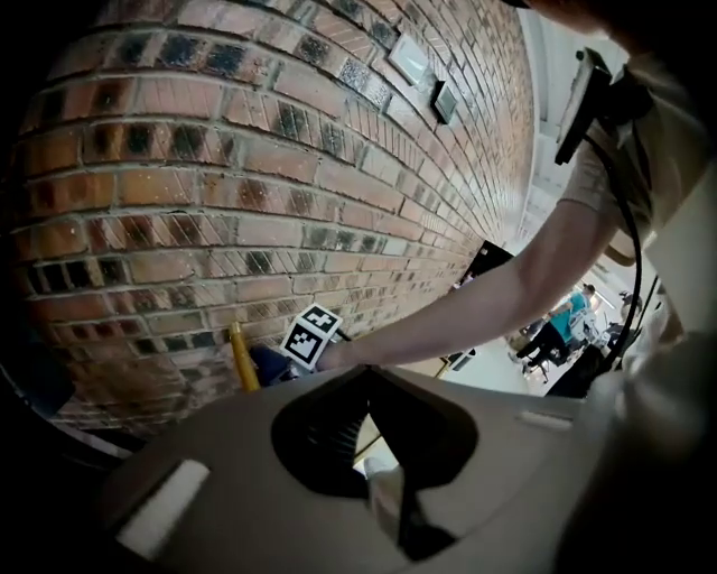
What is the distance between the camera and the blue cloth at (268, 364), in centimeters? Number only. 30.2
What's the z-distance of the yellow tube at (243, 362) from the camera, in centimeters? Number only. 24.9
What's the range from the camera to pixel (239, 333), in centimeters? Number only. 29.1
Depth estimate for pixel (471, 234), please. Measure in centimeters. Number only. 98.3
